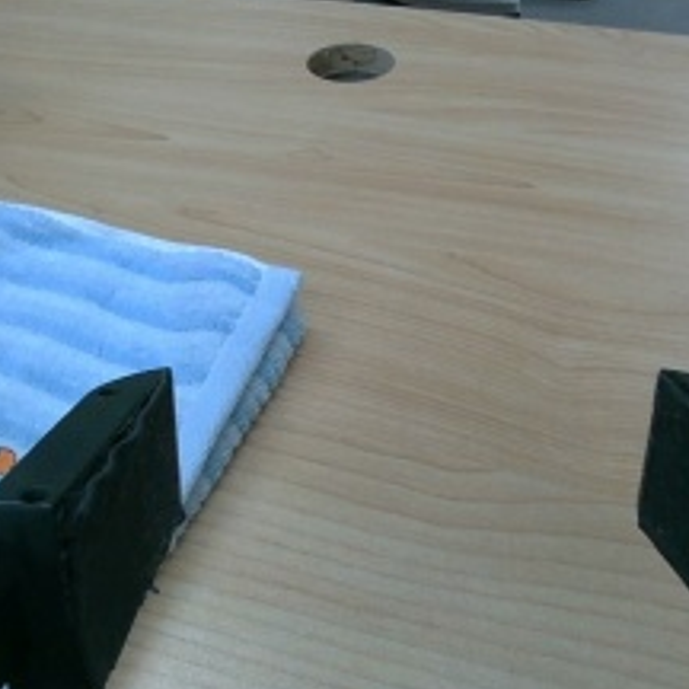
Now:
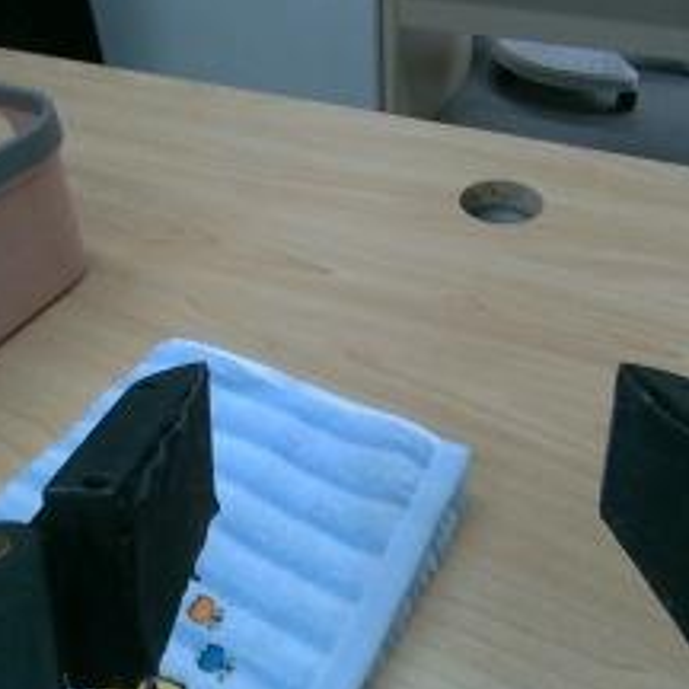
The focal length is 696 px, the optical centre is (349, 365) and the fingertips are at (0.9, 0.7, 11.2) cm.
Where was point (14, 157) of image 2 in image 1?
out of view
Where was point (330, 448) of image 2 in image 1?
[150, 290]
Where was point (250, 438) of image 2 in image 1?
[62, 289]
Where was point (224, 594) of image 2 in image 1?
[26, 444]
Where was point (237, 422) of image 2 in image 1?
[48, 276]
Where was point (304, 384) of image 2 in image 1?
[121, 230]
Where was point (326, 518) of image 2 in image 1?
[146, 358]
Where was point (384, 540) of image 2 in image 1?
[205, 368]
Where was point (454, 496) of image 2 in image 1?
[284, 320]
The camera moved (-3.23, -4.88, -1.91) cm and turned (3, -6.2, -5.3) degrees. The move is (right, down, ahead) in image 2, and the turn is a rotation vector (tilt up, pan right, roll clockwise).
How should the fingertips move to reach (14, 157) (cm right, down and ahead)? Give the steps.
Same point in image 1: out of view, so can't triangulate
Estimated depth ≈ 29.9 cm
Right of the camera = (x - centre x) · depth / focal length = (14 - 349) · 29.9 / 696 = -14.4 cm
Down from the camera = (y - centre y) · depth / focal length = (157 - 365) · 29.9 / 696 = -8.9 cm
From the fingertips = (right, down, depth) - fingertips = (-14.4, -8.9, 29.9) - (0.9, 0.7, 11.2) = (-15.3, -9.6, 18.7) cm
If I closed now, would that point be between the fingertips? no
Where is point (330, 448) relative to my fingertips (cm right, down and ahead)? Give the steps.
Same point in image 1: (150, 290)
Lens distortion: small
Corrected for the turn = (150, 290) rotated by (-3, 6.2, 5.3) degrees = (236, 314)
Parallax in y = 314 - 448 = -134 px
Pixels from centre = 314 - 365 = -51 px
Depth = (focal length · move down - pixels from centre · move ahead) / parallax = (696 · (-4.88) - (-51) · (-1.91)) / (-134) = (-3396.48 - 97.41) / (-134) = -3493.89 / (-134) = 26.1 cm
Right of the camera = (x - centre x) · depth / focal length = (330 - 349) · 26.1 / 696 = -0.7 cm
Down from the camera = (y - centre y) · depth / focal length = (448 - 365) · 26.1 / 696 = 3.1 cm
From the fingertips = (right, down, depth) - fingertips = (-0.7, 3.1, 26.1) - (0.9, 0.7, 11.2) = (-1.6, 2.4, 14.9) cm
If I closed now, would that point be between the fingertips? no
